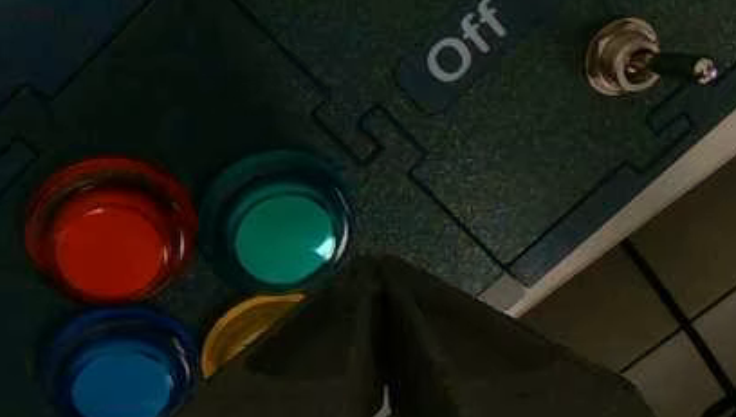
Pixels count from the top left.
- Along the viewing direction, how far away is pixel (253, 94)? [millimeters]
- ~149 millimeters
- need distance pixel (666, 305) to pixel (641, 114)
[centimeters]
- ~28.1 centimeters
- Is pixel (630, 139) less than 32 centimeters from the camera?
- yes
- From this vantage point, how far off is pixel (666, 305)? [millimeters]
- ~428 millimeters
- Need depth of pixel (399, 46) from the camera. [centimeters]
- ~15.3 centimeters
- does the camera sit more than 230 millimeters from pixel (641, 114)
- no
